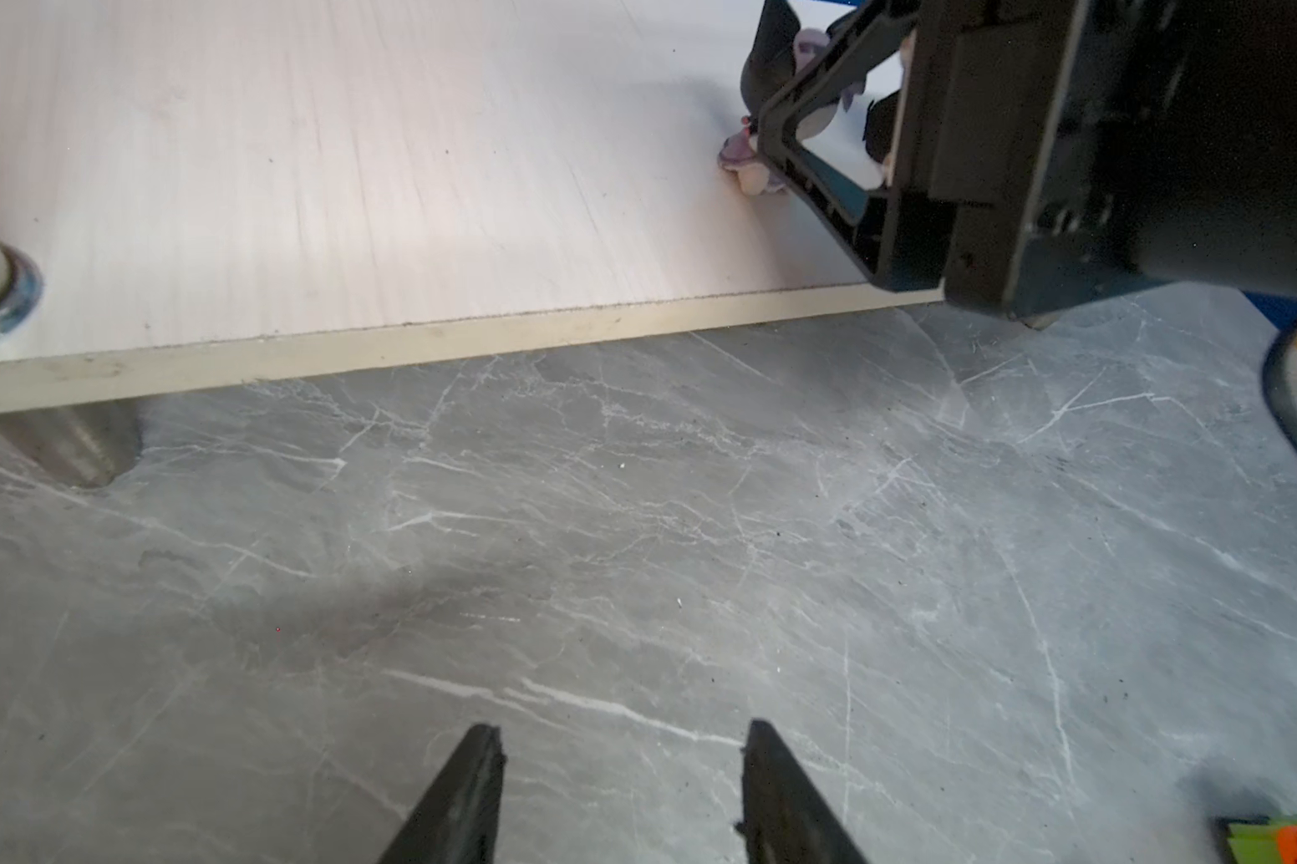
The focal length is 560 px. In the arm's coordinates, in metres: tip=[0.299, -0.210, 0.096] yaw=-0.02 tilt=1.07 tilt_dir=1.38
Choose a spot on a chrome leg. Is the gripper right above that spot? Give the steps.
Chrome leg: at (83, 440)
Going straight down, the gripper lands at: (542, 781)
Offset right in the picture ≈ -0.135 m
Offset up in the picture ≈ 0.073 m
Picture right, in the arm's axes = (cos(yaw), sin(yaw)) = (cos(-0.02), sin(-0.02)) = (1.000, -0.020)
Picture up, in the arm's axes = (-sin(yaw), cos(yaw)) = (0.020, 1.000)
Move = offset right × picture right + offset up × picture up = -0.135 × (1.000, -0.020) + 0.073 × (0.020, 1.000) = (-0.134, 0.076) m
Target = tip + move = (0.299, -0.210) + (-0.134, 0.076) = (0.165, -0.134) m
Distance to move = √((-0.134)² + 0.076²) = 0.154 m
Lined up (within 0.02 m)? 0.154 ≥ 0.02, so no
